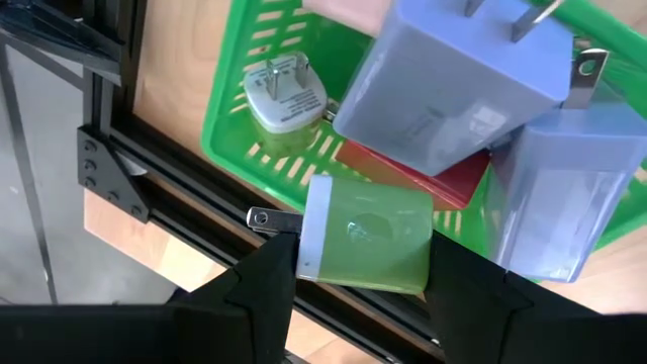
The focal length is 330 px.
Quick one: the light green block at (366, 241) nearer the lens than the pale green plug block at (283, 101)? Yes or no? yes
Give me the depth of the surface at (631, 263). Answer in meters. 0.179 m
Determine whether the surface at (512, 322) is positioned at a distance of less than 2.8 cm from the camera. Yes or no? no
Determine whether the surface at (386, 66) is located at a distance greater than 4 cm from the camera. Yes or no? yes
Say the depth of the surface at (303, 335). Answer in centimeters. 33.2 cm
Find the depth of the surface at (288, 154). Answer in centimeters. 15.5 cm
